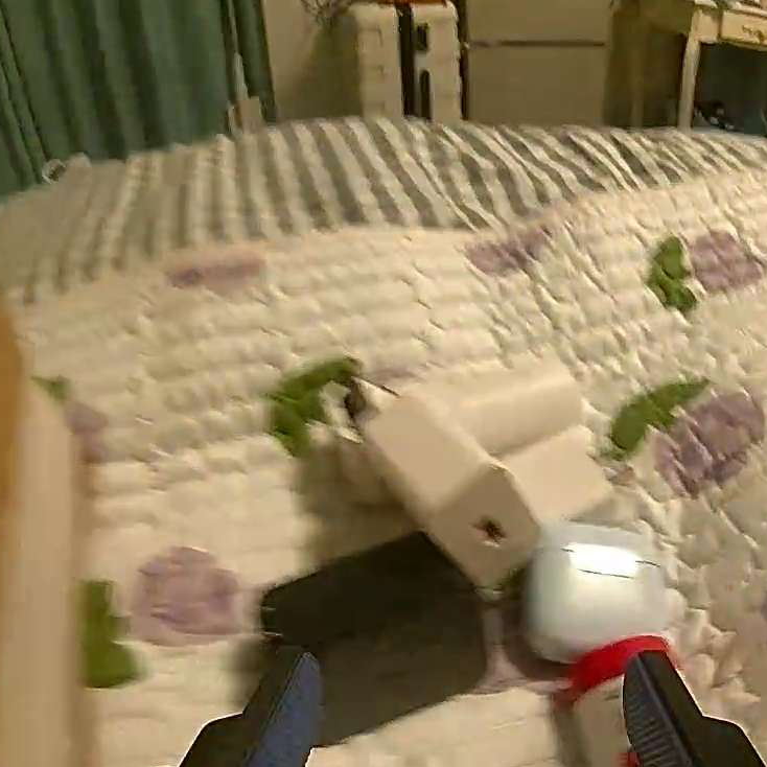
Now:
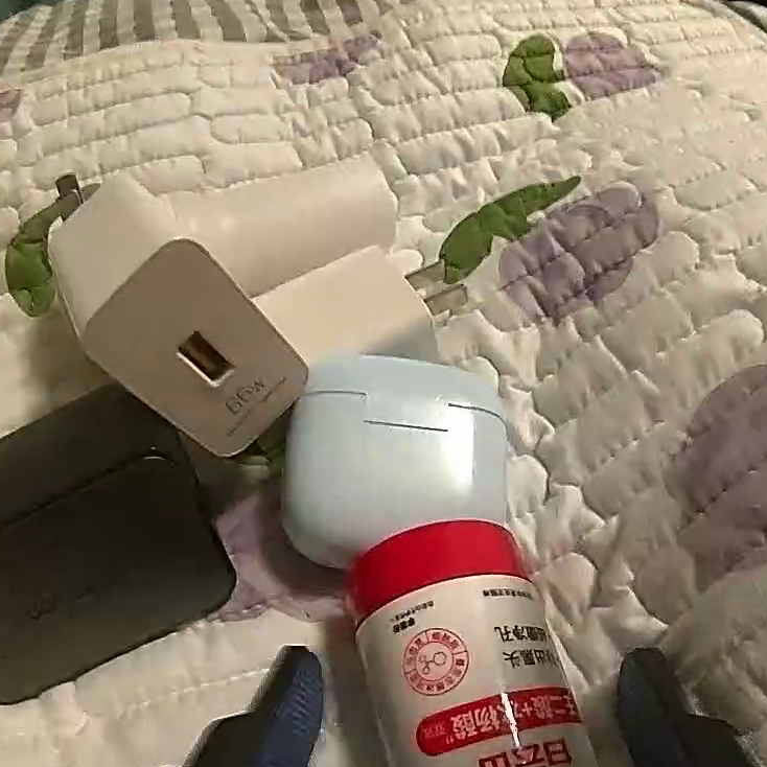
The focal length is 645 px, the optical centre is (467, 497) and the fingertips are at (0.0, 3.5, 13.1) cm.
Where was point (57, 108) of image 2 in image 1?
[300, 281]
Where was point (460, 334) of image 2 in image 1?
[629, 502]
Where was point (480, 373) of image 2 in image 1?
[643, 532]
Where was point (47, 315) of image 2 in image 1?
[309, 457]
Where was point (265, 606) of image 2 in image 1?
[507, 684]
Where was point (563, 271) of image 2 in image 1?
[698, 458]
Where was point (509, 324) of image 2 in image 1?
[661, 496]
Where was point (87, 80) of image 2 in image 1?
[322, 259]
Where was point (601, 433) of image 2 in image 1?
[722, 575]
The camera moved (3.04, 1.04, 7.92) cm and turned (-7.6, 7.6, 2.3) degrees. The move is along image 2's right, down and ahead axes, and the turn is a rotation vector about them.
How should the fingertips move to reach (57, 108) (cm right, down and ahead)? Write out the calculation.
Same point in image 1: (300, 281)
Lens distortion: too large to triangulate
Depth ≈ 15.8 cm
Right of the camera ≈ -14.1 cm
Down from the camera ≈ -13.4 cm
From the fingertips = (right, down, depth) - fingertips = (-14.1, -13.4, 15.8) - (0.0, 3.5, 13.1) = (-14.1, -16.9, 2.7) cm
Is that point where the fingertips would close? no
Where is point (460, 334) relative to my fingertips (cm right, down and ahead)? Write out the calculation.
Same point in image 1: (629, 502)
Lens distortion: small
Corrected for the turn = (629, 502) rotated by (7.6, -7.6, -2.3) degrees = (540, 412)
Shift in x = 540 - 460 = 80 px
Pixels from centre = 540 - 467 = 73 px
Depth = (focal length × move right - pixels from centre × move ahead) / shift = (645 × 3.04 - 73 × 7.92) / 80 = (1960.8 - 578.16) / 80 = 1382.64 / 80 = 17.3 cm
Right of the camera = (x - centre x) × depth / focal length = (460 - 467) × 17.3 / 645 = -0.2 cm
Down from the camera = (y - centre y) × depth / focal length = (334 - 497) × 17.3 / 645 = -4.4 cm
From the fingertips = (right, down, depth) - fingertips = (-0.2, -4.4, 17.3) - (0.0, 3.5, 13.1) = (-0.2, -7.9, 4.2) cm
Is that point where the fingertips would close? no
